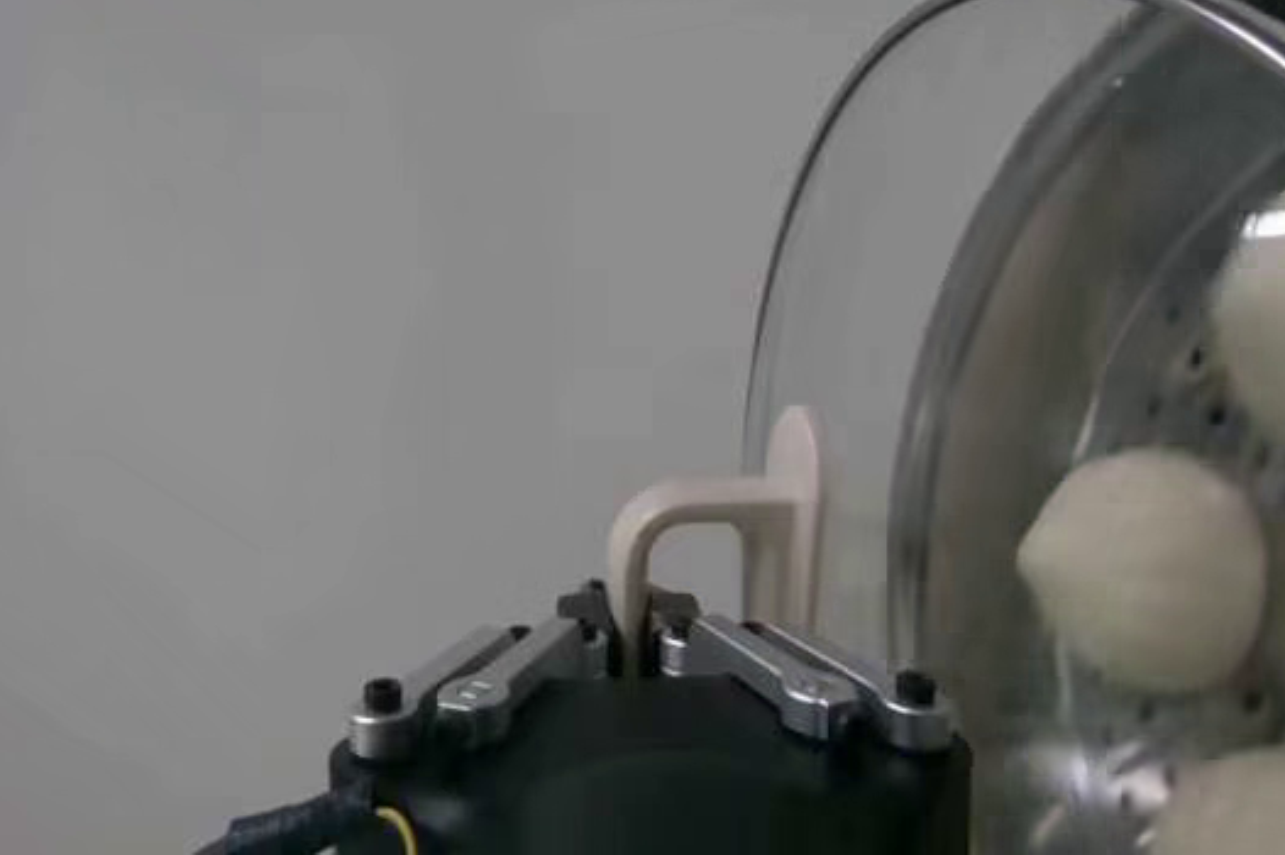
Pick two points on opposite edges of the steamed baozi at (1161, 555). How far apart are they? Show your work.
Actual span ≈ 7.6 cm
Edge pixels: (1086, 662), (1221, 473)
Span in the image = √((1221 − 1086)² + (662 − 473)²) = 232 px
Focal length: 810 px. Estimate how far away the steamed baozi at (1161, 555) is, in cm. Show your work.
Distance from the camera = focal length × actual span / span in the image = 810 × 7.6 / 232 = 26.5 cm
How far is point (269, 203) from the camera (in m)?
0.533
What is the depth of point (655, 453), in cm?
52.7
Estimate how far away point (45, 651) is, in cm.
57.2
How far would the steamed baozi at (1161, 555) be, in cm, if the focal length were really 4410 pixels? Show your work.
Distance from the camera = focal length × actual span / span in the image = 4410 × 7.6 / 232 = 144.5 cm
